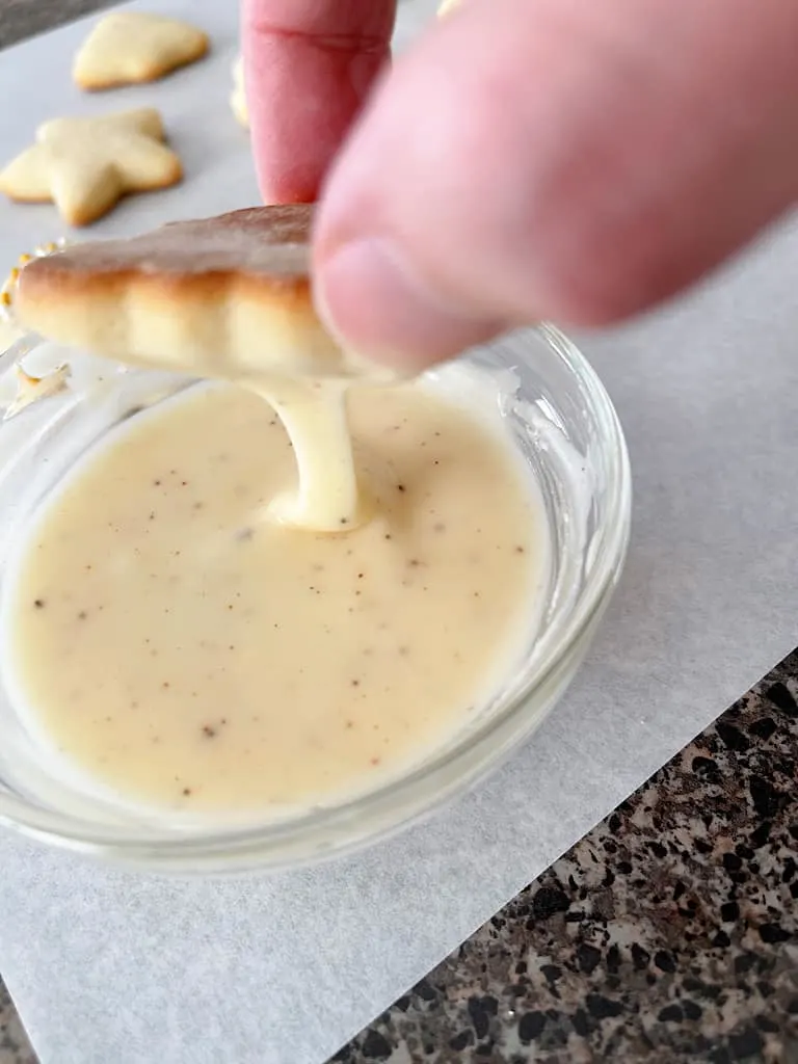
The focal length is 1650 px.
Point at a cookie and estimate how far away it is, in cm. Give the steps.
Position in the image: (192, 297)
Endpoints: (17, 291), (371, 367)
Span in pixels = √((371 - 17)² + (367 - 291)²) = 362 px
Physical span ≈ 5.5 cm
Depth = focal length · physical span / span in pixels = 1650 · 5.5 / 362 = 25.1 cm
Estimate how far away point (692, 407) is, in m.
0.350
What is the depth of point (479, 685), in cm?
29.2
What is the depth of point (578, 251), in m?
0.187
